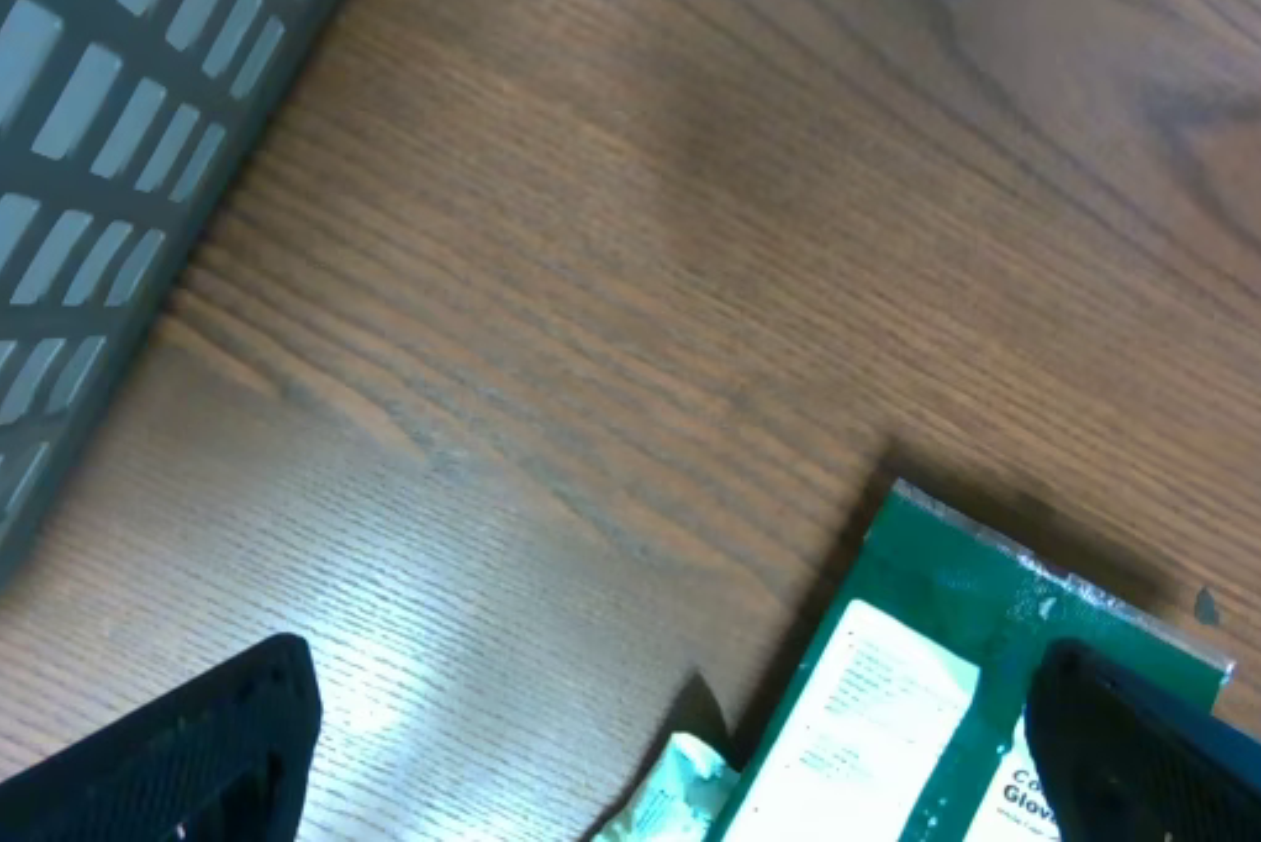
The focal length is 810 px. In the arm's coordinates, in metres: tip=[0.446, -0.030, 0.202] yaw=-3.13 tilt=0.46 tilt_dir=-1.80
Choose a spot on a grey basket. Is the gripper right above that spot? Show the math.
Grey basket: pixel (82, 72)
Where the gripper would land: (597, 481)
Gap right in the picture ≈ -0.113 m
Gap up in the picture ≈ 0.100 m
Picture right, in the arm's axes = (cos(yaw), sin(yaw)) = (cos(-3.13), sin(-3.13)) = (-1.000, -0.012)
Picture up, in the arm's axes = (-sin(yaw), cos(yaw)) = (0.012, -1.000)
Move = gap right × picture right + gap up × picture up = -0.113 × (-1.000, -0.012) + 0.100 × (0.012, -1.000) = (0.114, -0.099) m
New position = tip + move = (0.446, -0.030) + (0.114, -0.099) = (0.560, -0.129) m
Distance to move = √(0.114² + (-0.099)²) = 0.151 m
Lined up (within 0.02 m)? 0.151 ≥ 0.02, so no
